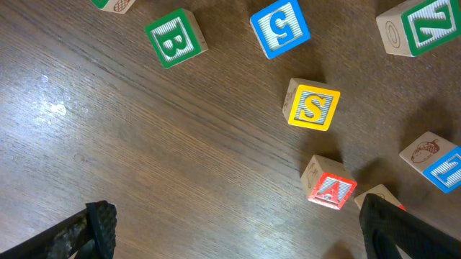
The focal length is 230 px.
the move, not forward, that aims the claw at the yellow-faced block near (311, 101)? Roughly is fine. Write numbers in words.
Right fifty-seven millimetres / up eighteen millimetres.
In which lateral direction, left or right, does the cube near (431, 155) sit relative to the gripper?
Right.
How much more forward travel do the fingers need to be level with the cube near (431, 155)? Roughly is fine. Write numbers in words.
Eighty-two millimetres.
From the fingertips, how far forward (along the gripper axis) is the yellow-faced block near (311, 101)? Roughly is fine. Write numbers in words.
Eighty-five millimetres.
